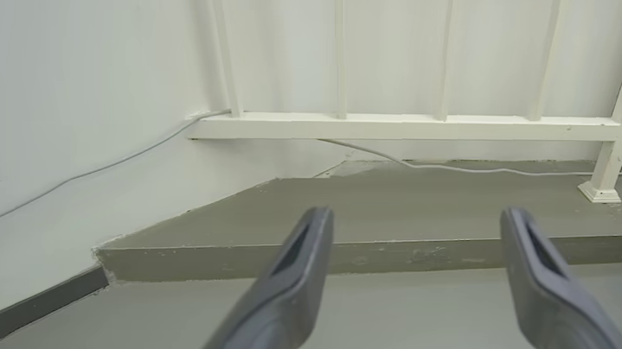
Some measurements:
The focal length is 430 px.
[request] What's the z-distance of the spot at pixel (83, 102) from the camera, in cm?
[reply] 69.7 centimetres.
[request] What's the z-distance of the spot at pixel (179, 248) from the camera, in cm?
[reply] 79.0 centimetres.
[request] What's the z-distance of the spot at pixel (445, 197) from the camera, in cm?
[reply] 88.0 centimetres.
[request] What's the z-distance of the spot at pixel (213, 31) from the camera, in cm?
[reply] 77.8 centimetres.
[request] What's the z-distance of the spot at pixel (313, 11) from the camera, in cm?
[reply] 88.1 centimetres.
